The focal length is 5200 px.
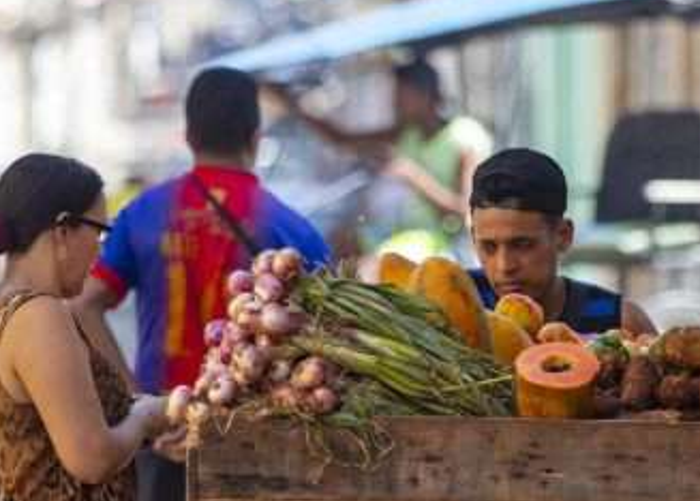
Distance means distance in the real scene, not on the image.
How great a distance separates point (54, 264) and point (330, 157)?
36839mm

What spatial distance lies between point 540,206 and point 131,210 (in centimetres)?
255

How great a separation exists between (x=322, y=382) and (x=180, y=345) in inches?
158

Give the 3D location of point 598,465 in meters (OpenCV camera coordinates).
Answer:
(0.42, 0.36, 8.81)

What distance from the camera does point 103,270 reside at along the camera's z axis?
1307 cm

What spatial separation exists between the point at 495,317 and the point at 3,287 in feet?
3.60

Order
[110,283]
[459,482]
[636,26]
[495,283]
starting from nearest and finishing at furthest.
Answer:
[459,482]
[495,283]
[110,283]
[636,26]

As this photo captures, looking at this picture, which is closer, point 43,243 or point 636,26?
point 43,243

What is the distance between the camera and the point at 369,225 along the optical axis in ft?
96.0

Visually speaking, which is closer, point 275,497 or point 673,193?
point 275,497

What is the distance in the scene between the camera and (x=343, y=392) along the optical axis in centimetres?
902

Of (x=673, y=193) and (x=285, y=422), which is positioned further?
(x=673, y=193)

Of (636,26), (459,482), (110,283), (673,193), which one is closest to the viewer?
(459,482)

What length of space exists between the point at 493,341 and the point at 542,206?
0.95 m

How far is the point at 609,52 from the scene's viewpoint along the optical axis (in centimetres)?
5266

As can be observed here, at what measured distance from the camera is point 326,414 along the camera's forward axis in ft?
29.3

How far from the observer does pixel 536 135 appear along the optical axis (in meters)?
59.1

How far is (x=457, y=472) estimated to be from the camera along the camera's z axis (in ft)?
29.0

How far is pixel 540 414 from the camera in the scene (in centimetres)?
906

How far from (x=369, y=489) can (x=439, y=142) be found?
601 inches

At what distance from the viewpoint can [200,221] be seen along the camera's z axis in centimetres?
1306

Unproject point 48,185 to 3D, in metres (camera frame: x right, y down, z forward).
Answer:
(-0.60, -0.13, 10.33)

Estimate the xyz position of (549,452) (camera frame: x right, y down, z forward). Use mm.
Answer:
(338, 343, 8823)
